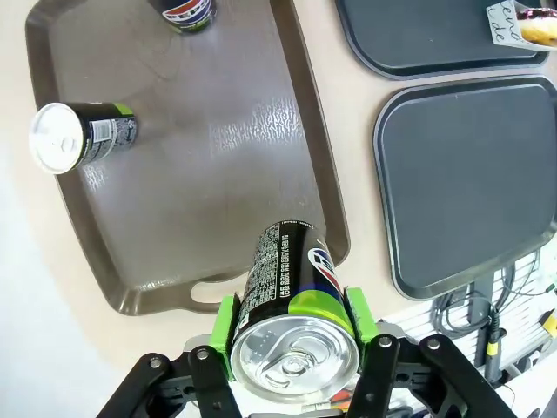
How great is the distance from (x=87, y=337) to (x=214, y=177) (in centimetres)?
30.8

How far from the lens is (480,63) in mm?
301

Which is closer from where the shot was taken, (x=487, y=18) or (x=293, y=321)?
(x=293, y=321)

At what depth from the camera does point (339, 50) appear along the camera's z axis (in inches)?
11.47

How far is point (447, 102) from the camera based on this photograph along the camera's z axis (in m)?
0.314

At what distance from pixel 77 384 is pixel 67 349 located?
0.092m

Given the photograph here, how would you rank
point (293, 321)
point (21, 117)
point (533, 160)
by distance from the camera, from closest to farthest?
1. point (293, 321)
2. point (21, 117)
3. point (533, 160)

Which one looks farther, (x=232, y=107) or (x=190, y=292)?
(x=190, y=292)

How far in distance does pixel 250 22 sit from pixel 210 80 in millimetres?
72

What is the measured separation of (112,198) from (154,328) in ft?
0.580

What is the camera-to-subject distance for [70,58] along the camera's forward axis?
26.4 centimetres

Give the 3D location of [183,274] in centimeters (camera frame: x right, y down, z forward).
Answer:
(-11.0, 7.1, 34.8)

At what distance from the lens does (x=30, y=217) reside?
313 mm

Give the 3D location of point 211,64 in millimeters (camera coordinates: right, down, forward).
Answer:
(-67, -146, 284)

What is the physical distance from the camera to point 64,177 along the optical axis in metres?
0.289

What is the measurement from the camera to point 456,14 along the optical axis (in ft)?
0.920

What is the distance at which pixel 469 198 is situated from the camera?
352 millimetres

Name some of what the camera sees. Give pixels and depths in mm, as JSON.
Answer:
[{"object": "black Pepsi can", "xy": [292, 288], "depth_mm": 119}, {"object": "brown tray", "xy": [200, 156], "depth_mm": 310}]
